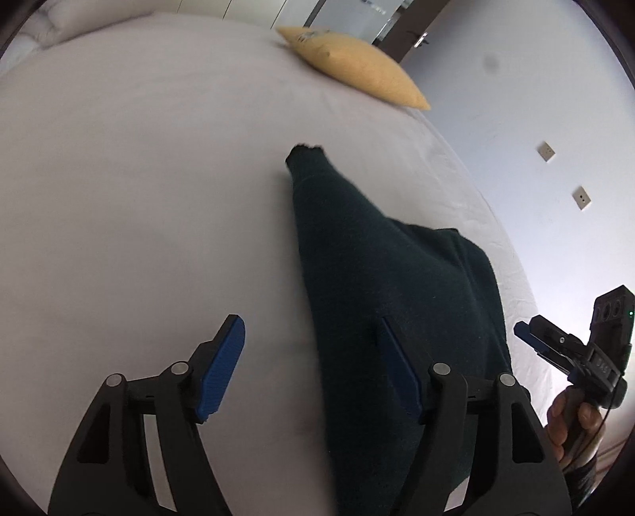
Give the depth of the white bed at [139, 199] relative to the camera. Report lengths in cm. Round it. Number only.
21

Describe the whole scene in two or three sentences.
A dark green cloth item lies on a large white bed, with a yellow cushion near the far edge. Two black gripper jaws with blue pads reach in from the bottom, and at the right a hand holds another black device with a blue tip. A pale wall with two small square fittings rises beyond the bed.

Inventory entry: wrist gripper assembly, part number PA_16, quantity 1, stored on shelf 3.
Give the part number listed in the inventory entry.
The part number listed is PA_16.

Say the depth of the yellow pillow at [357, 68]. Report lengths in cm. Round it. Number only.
52

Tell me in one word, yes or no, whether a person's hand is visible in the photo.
Yes

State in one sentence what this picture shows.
A black gripper with blue pads is held over a white bed with a dark green piece of fabric lying on it.

